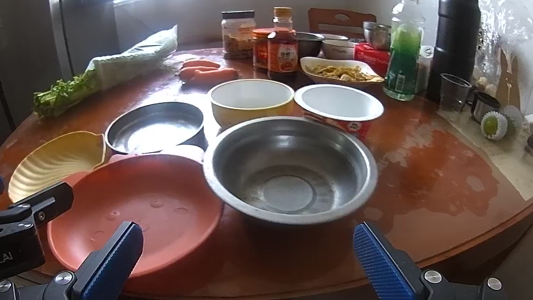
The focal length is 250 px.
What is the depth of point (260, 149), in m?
0.261
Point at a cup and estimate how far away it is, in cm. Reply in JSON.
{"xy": [455, 93], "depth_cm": 33.6}
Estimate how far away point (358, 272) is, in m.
0.159
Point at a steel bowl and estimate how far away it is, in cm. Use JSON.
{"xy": [289, 168], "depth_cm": 26.1}
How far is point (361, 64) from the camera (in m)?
0.520
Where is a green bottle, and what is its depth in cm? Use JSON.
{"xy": [404, 58], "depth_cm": 38.7}
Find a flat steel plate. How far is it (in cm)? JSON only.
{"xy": [154, 127], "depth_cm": 35.0}
